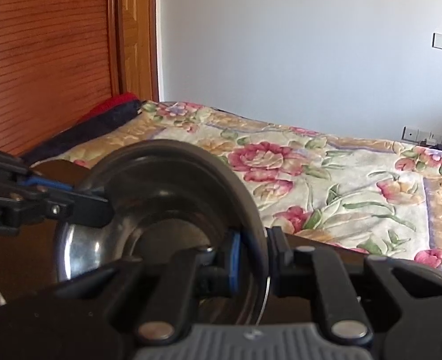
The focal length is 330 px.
> What's the range from the camera to the bowl at (164,216)? No need to be exact.
Looks like 182 mm.
> is point (441,233) closer than 1000 mm to the camera
Yep
> Estimate the real-world distance between point (441,233) and point (143,162). No need to be exact.
876 mm or so.
> dist point (113,34) to the bowl at (164,216)? No need to be exact.
The distance is about 1310 mm.
> Point (113,34): more than 3000 mm from the lens or not?
Nope
> Determine whether point (143,162) is located at a distance greater than 93 mm from the camera.
Yep
> Point (140,47) closer than point (315,198)?
Nope
